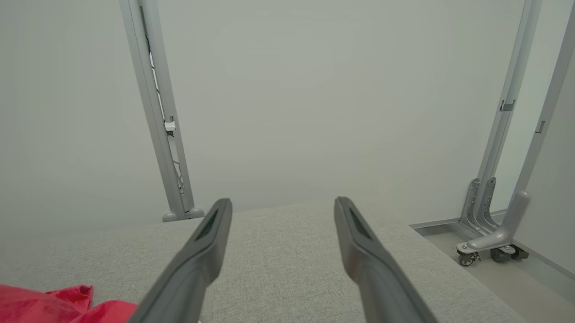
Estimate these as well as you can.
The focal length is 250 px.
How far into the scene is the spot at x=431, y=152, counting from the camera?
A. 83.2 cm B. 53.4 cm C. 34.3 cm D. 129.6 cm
A

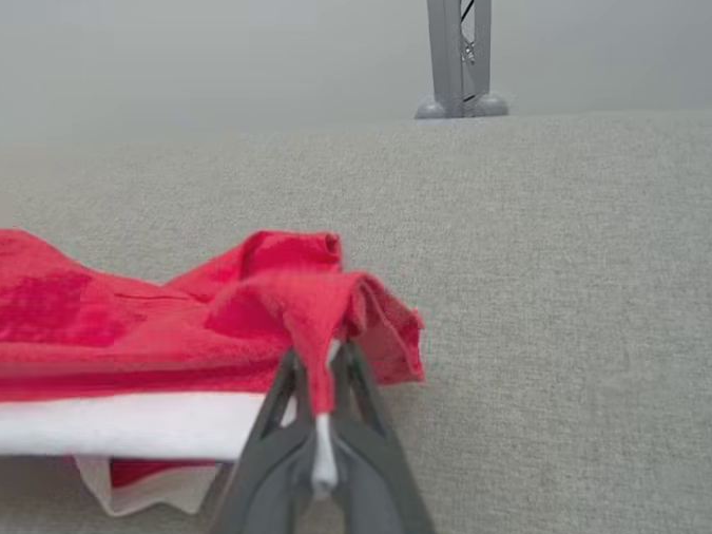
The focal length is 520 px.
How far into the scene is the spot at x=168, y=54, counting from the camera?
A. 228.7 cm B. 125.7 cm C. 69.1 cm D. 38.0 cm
C

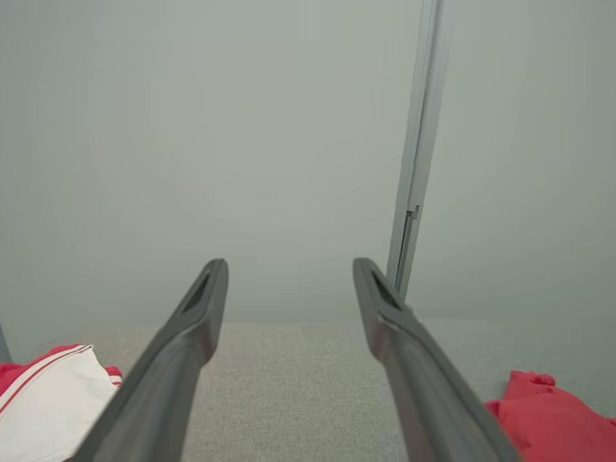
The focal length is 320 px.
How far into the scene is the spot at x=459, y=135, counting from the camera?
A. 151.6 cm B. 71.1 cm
B

